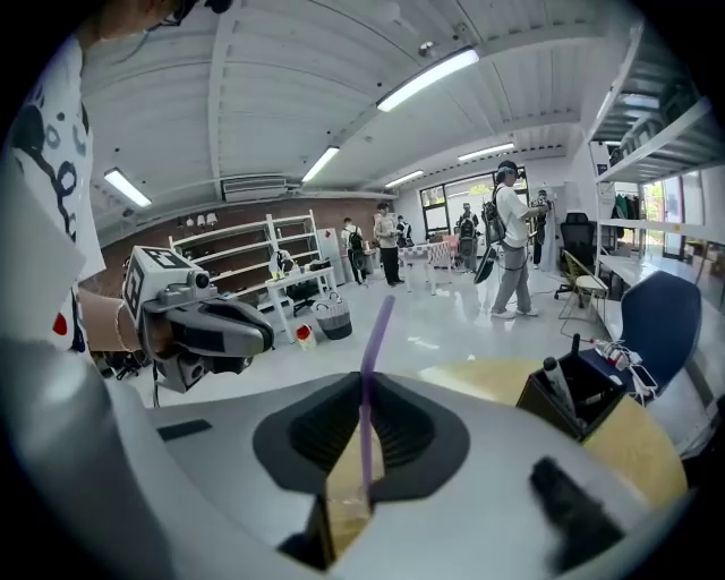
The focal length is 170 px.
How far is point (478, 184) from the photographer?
166.05 inches

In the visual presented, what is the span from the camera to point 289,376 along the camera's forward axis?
1.569 meters

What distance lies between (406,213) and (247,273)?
541.1 centimetres

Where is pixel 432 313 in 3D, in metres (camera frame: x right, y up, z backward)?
(0.938, -0.326, -2.271)

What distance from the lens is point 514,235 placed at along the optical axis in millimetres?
1277

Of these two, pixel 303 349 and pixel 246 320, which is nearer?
pixel 246 320

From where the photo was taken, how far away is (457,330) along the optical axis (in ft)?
5.796

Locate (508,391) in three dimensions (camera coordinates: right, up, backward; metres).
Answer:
(0.267, -0.190, -0.235)

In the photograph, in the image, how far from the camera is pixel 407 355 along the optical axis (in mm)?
1590

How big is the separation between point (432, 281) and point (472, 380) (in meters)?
2.561

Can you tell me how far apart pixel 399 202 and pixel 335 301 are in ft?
17.524

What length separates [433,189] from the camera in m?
5.090

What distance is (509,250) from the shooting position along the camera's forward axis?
4.535ft

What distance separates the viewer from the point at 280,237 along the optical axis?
3.689m

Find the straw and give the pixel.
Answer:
[370, 364]

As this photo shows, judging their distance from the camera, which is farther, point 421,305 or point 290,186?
point 290,186

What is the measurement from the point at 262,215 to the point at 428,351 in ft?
14.985

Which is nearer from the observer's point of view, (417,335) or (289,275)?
(417,335)
